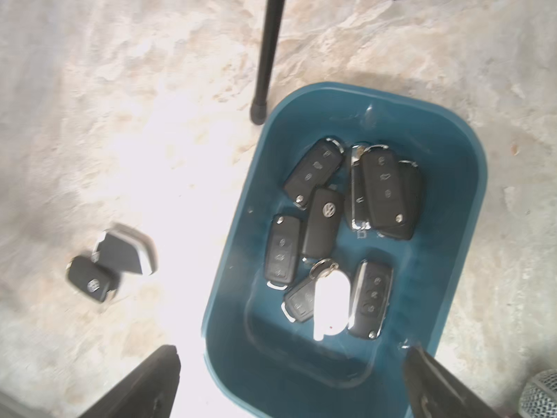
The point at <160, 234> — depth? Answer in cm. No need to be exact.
29 cm
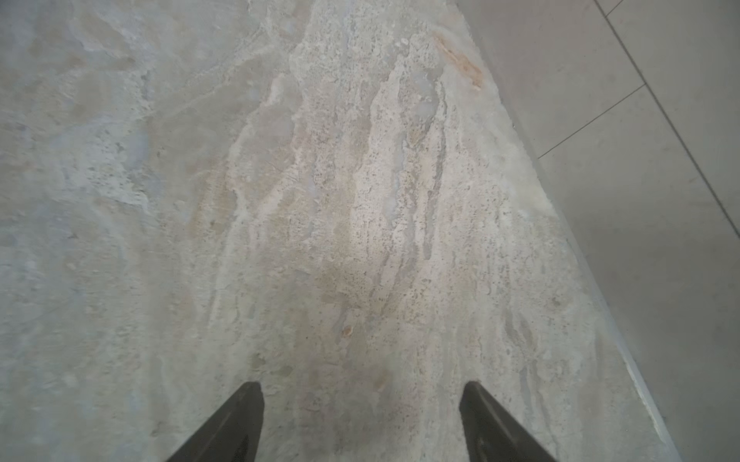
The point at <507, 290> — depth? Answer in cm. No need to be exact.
16 cm
